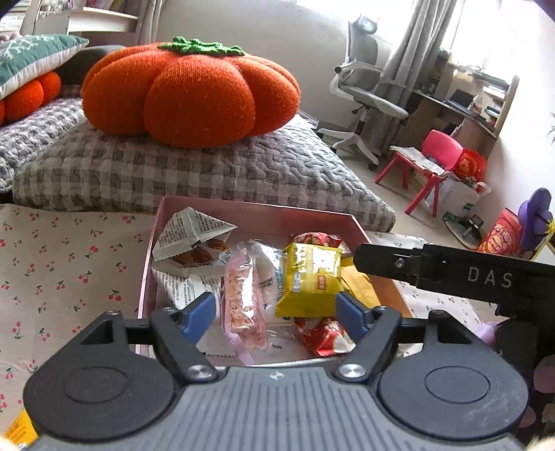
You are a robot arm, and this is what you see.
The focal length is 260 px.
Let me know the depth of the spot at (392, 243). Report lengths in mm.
Seen from the camera, the spot at (392, 243) lies at a depth of 414 mm.
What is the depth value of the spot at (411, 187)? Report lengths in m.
The range from the camera to the spot at (411, 187) is 1.695 m.
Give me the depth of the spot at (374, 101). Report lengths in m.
From the viewpoint of this photo, the spot at (374, 101) is 1.419 m away.
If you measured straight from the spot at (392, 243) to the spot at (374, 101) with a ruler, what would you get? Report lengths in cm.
Between the spot at (392, 243) and the spot at (374, 101), the distance is 140.7 cm.
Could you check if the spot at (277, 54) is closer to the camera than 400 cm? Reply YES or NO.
YES.
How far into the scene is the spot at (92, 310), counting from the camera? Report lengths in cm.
Along the camera's viewing axis, the spot at (92, 310) is 19.2 cm out.
